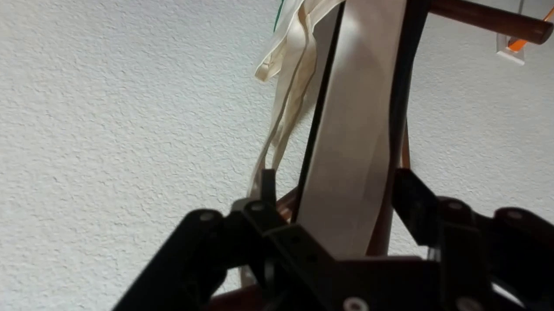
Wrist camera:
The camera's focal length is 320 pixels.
(1) How much deeper does the surface at (121,214) sit in the image than the surface at (341,117)?
Solution: 25.2 centimetres
(2) What is the distance between the camera and the surface at (216,81)?
Solution: 52.8 centimetres
(3) How far off is the surface at (104,79) from whoever took this picture?
Solution: 48.1 centimetres
(4) Tell me the distance from the viewpoint to the surface at (269,105).
Solution: 53.4 centimetres
(5) What's the z-distance of the surface at (109,104) from the camera?
Solution: 46.5 centimetres
